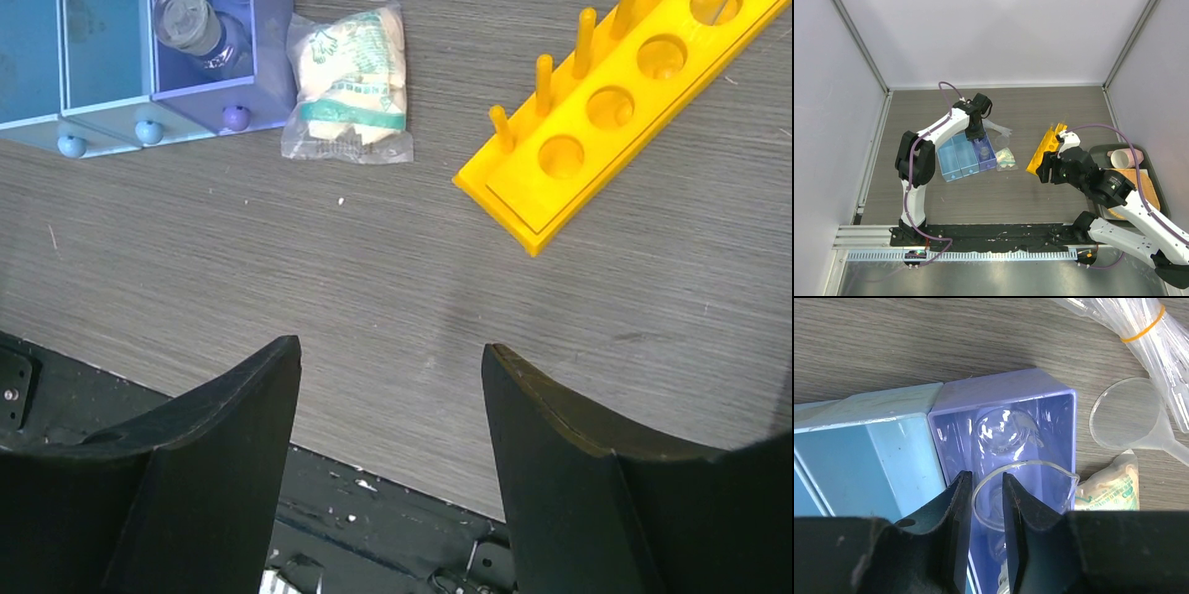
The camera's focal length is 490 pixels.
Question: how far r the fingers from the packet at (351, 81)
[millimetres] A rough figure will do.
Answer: Close to 253 millimeters.

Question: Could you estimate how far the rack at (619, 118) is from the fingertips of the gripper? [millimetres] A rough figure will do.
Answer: About 175 millimeters.

